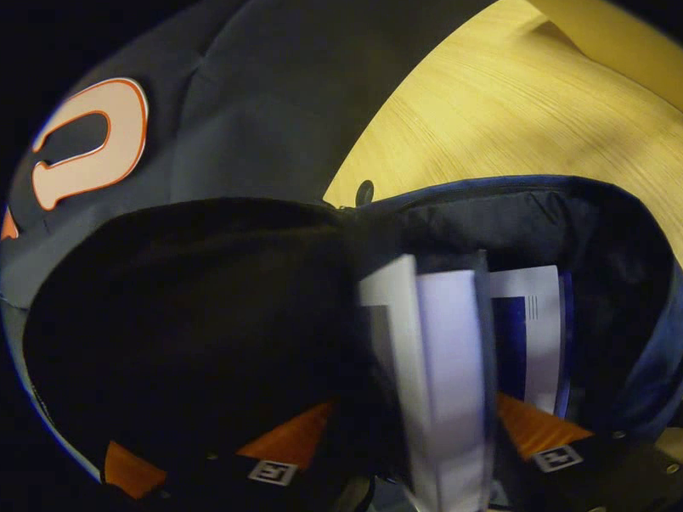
Who's closer to the camera, the surface at x=446, y=179 or the surface at x=283, y=131?
Answer: the surface at x=446, y=179
What distance is the surface at x=480, y=99 from the camera at, in cm? A rough figure will do. Don't use digits.
Answer: twenty-three centimetres
which of the surface at x=599, y=151 and the surface at x=380, y=160 does the camera see from farther away
Answer: the surface at x=380, y=160
how far away is the surface at x=387, y=86 from the camera in this shot
In cm, please. A rough figure will do. Don't use digits.
Answer: thirty-seven centimetres
Give the 3D distance separating the surface at x=480, y=99 and the surface at x=387, y=86. In cm, please. A rough figure will do. Don't use digits.
Answer: twenty centimetres
What's the camera's distance to the surface at x=289, y=120, in cm? A rough figure will do. Don't use digits.
Answer: thirty-nine centimetres
